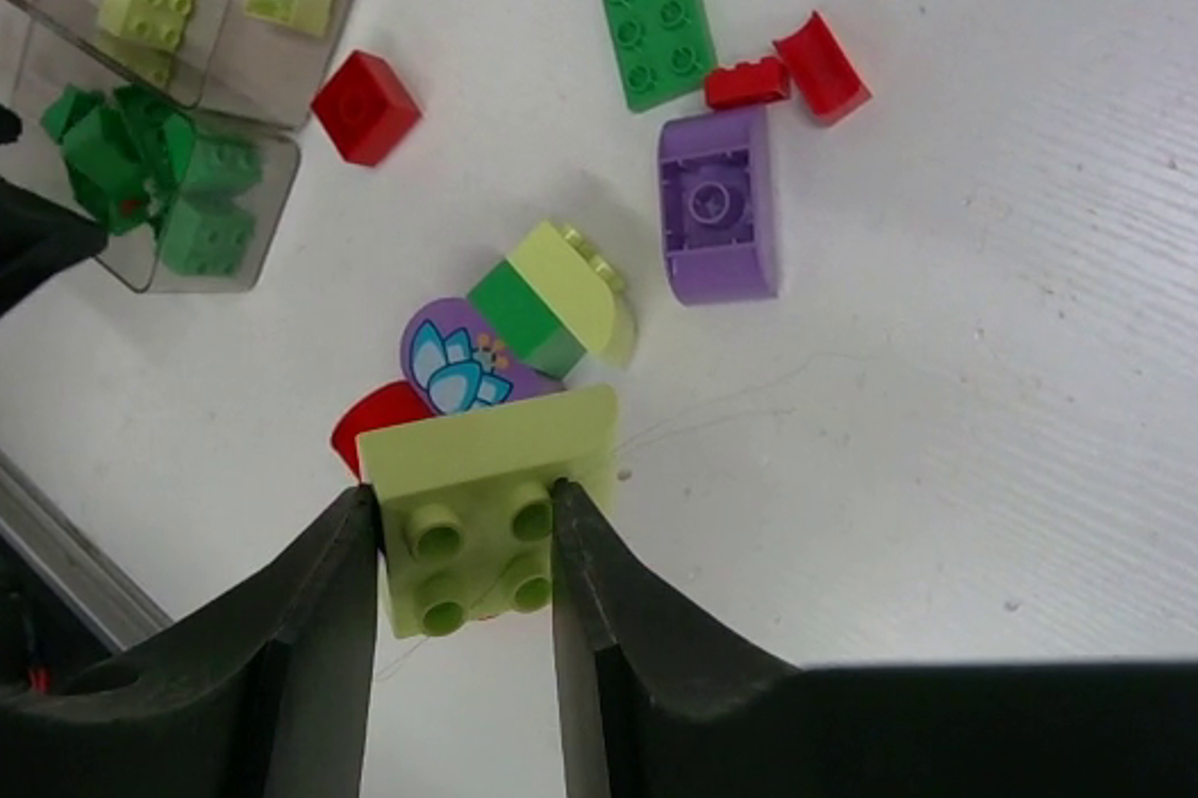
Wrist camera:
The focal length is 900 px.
To help a person at the camera spot the purple brick at [719, 246], should I tell them it's left or right of the red square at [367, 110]? Answer in JSON.

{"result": "right"}

Passing an item from the spot of the red square to the spot of the purple brick at [719, 246], which image direction does it move: left or right? Answer in JSON.

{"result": "right"}

If I tell someone to run a cable straight from the camera to one object, which needs more cable, the purple brick at [719, 246] or the yellow-green brick at [462, 483]? Answer in JSON.

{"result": "the purple brick"}

If you index the photo as a matrix with rows counted from the top, does the yellow-green brick at [462, 483] sit in an earlier row than the red square? Answer in JSON.

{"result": "no"}

Dragging both straight at the camera, does the yellow-green brick at [462, 483] reach it before the purple brick at [719, 246]? Answer in JSON.

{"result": "yes"}

